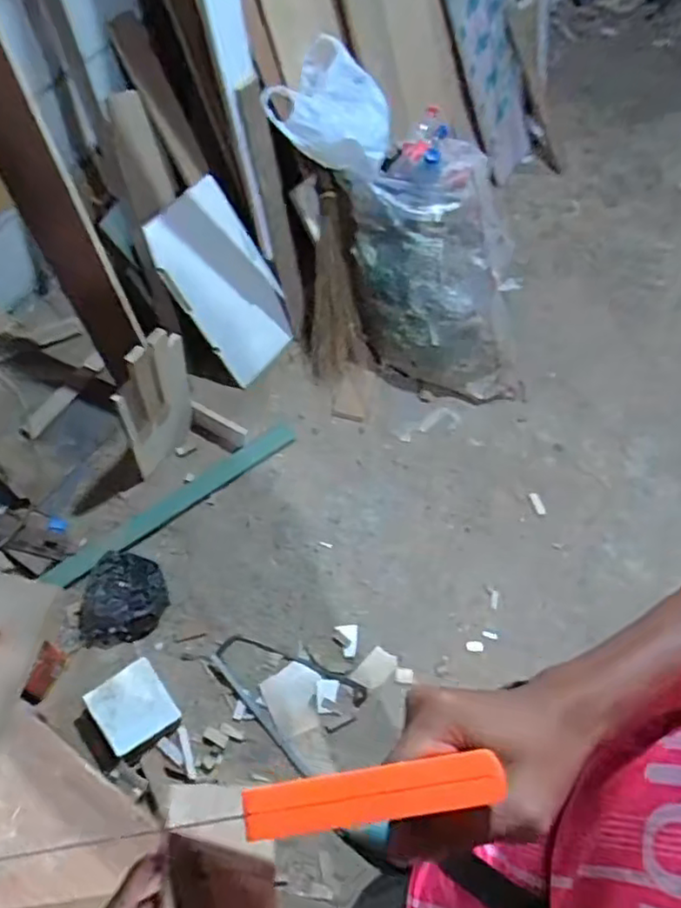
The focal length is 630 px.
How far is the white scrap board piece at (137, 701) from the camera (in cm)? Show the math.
Opposite edges: (99, 732), (167, 689)
Physical size ≈ 16.7 cm
Apparent size = √((167 − 99)² + (732 − 689)²) = 80 px
Depth = focal length × physical size ÷ apparent size = 630 × 16.7 ÷ 80 = 131.5 cm
